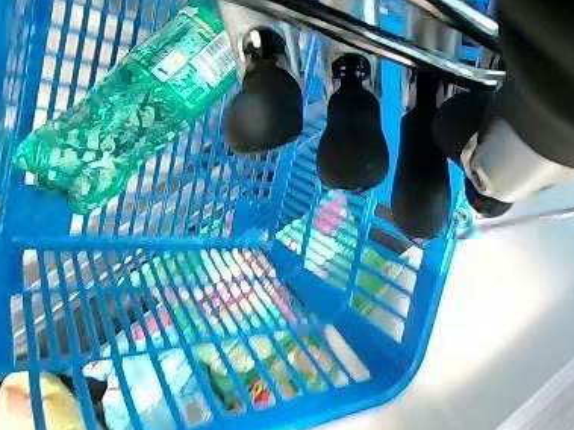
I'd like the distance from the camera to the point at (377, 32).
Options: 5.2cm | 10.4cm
10.4cm

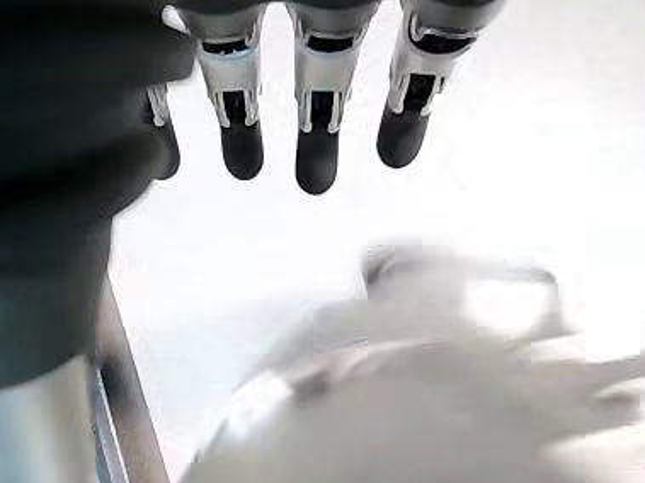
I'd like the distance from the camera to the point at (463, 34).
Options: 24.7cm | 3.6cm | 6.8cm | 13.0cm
13.0cm

